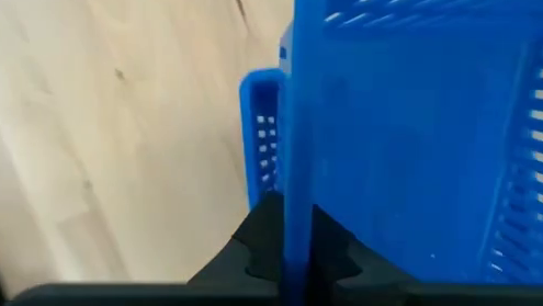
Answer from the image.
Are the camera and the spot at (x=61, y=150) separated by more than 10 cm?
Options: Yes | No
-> Yes
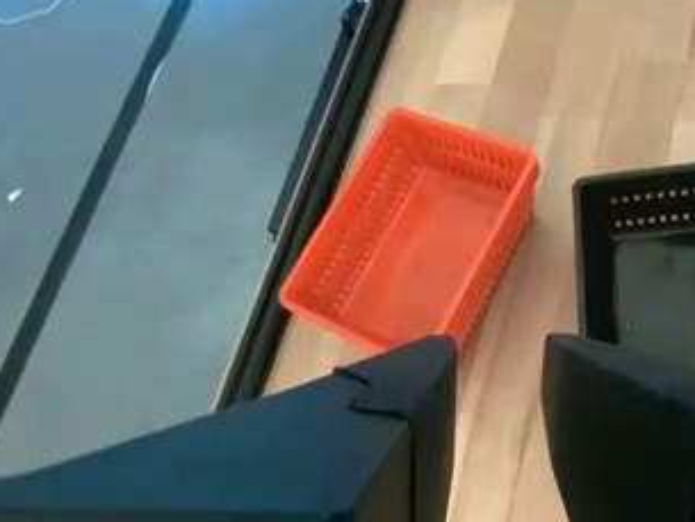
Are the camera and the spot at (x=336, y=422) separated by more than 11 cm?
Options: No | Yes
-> No
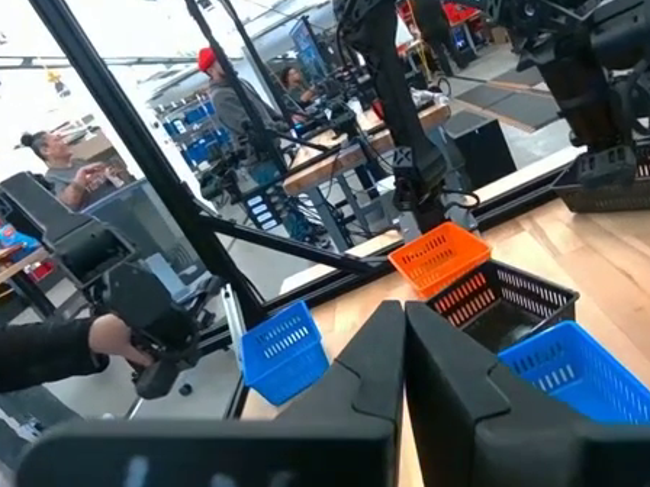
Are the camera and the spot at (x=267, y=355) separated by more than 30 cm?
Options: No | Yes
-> Yes
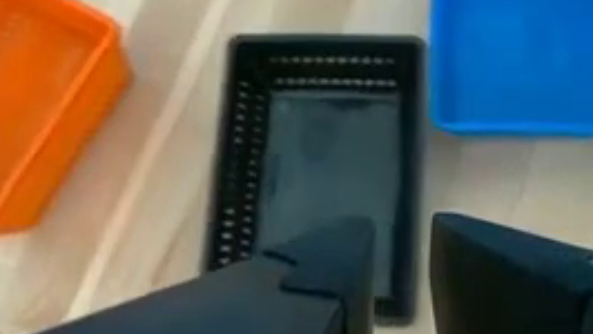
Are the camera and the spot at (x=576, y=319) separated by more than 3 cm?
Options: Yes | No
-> Yes
